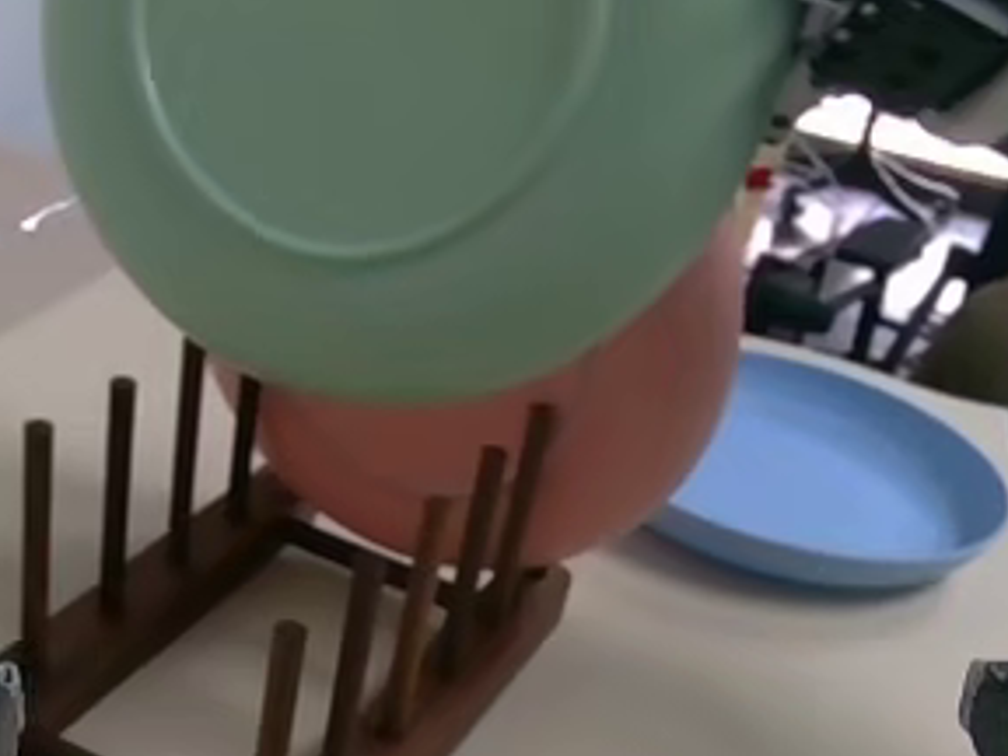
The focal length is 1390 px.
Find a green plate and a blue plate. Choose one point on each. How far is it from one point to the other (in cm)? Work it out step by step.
Green plate: pixel (418, 43), depth ≈ 30.9 cm
Blue plate: pixel (831, 481), depth ≈ 61.4 cm
Gap across the image ≈ 20.8 cm
Depth gap = 61.4 − 30.9 = 30.5 cm
Total distance = √(gap across the image² + depth gap²) = √(20.8² + 30.5²) = 36.9 cm
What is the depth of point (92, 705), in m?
0.403
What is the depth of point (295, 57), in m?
0.319
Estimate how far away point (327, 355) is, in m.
0.345
